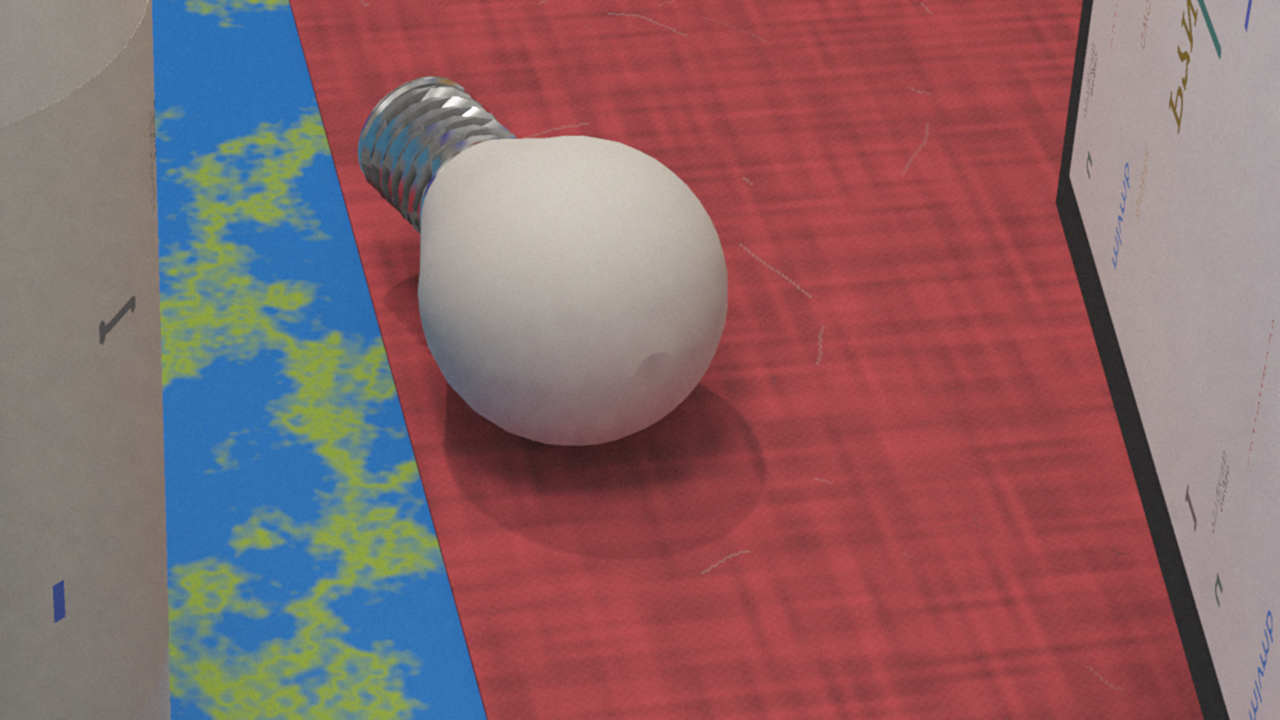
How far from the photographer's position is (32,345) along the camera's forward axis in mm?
524

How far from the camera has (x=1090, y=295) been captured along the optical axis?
0.588m

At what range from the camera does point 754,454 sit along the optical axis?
708 millimetres

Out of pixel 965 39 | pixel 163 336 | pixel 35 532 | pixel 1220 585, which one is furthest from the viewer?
pixel 965 39

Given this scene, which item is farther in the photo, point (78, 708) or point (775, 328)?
point (775, 328)

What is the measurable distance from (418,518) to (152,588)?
0.116 m

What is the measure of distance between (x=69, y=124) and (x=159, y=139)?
0.901 ft

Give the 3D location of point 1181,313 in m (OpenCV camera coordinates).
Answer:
(0.073, -0.006, 0.526)

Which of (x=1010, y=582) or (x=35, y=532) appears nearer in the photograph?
(x=35, y=532)

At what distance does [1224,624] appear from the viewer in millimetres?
502

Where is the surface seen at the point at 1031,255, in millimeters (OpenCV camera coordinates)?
(76, -20, 764)

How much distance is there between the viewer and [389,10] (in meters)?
0.827

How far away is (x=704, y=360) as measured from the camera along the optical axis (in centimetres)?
69.0

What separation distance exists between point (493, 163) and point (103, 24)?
185 mm

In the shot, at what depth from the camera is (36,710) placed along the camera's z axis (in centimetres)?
56.0

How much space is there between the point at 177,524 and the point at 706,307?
100 mm

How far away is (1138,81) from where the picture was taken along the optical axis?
0.552 m
